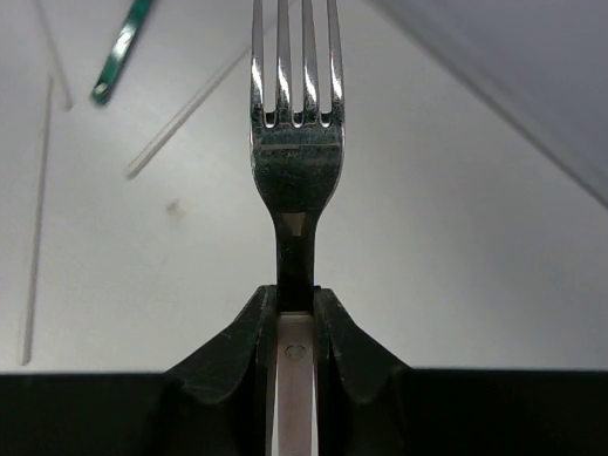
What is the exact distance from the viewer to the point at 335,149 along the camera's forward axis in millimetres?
120

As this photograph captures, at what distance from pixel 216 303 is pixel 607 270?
365 mm

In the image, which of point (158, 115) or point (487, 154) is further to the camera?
point (487, 154)

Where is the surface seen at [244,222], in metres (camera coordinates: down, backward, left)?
(-0.005, -0.382, 0.049)

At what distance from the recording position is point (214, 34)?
0.388 meters

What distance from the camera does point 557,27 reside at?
0.364 meters

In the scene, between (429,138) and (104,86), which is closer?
(104,86)

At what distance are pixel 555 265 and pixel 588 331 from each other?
0.069 meters

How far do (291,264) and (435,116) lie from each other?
1.096 ft

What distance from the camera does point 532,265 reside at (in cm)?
42.4

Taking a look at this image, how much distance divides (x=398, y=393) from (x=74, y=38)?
0.419m

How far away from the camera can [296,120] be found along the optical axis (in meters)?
0.121

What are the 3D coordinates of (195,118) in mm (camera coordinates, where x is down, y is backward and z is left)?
(-90, -381, 90)

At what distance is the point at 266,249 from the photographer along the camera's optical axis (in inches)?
15.09

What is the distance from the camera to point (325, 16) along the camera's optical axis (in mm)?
375

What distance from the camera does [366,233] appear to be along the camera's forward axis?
0.399m

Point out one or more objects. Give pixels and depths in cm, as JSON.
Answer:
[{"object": "silver fork", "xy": [296, 176], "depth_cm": 12.1}]

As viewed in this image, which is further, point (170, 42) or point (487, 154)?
point (487, 154)
